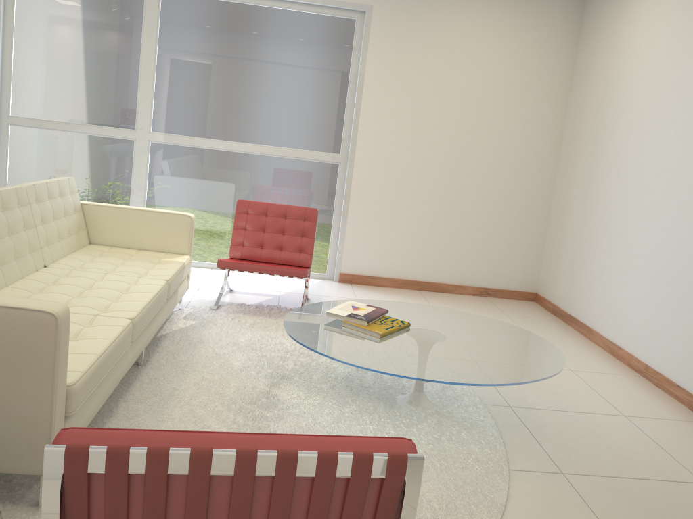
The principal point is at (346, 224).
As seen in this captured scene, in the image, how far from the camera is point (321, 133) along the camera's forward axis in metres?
5.88

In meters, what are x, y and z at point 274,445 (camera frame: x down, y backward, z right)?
(0.42, -1.14, -0.14)

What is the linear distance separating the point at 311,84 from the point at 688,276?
3.61 meters

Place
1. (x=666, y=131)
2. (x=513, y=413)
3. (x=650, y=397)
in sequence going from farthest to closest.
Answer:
(x=666, y=131) → (x=650, y=397) → (x=513, y=413)

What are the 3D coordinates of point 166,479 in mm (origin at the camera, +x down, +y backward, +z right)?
(469, -1098, -331)

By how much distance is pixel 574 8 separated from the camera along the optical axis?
5.84m

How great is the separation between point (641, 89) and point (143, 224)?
3.95 m

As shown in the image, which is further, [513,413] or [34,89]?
[34,89]

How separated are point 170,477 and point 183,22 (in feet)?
17.2

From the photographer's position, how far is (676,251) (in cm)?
407

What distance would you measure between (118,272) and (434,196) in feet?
10.7

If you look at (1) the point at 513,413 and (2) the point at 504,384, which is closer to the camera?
(2) the point at 504,384

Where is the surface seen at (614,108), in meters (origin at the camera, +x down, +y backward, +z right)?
(-0.98, -5.07, 2.27)

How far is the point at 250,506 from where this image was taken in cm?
115

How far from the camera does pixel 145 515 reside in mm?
1126

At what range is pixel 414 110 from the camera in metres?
5.85

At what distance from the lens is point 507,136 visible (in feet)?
19.6

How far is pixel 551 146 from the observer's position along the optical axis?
601 centimetres

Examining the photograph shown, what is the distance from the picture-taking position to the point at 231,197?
5.90 meters

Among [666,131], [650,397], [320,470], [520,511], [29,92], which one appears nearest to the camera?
[320,470]

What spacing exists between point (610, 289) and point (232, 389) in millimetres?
3199

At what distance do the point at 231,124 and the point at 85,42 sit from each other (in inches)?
60.0

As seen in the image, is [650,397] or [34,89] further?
[34,89]
